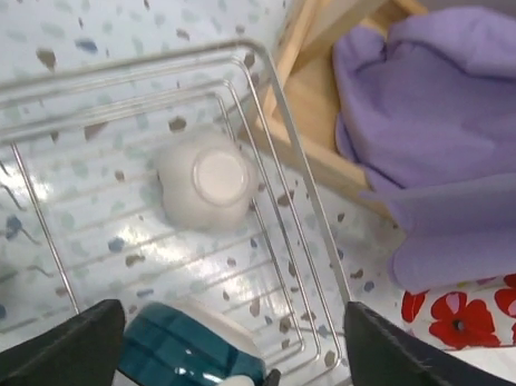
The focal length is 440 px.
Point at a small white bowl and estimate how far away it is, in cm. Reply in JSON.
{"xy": [208, 179], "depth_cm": 38.2}
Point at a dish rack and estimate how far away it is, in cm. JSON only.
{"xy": [40, 162], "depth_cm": 39.0}
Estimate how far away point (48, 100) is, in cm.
39.5
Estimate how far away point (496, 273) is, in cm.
31.4
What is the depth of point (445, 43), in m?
0.433
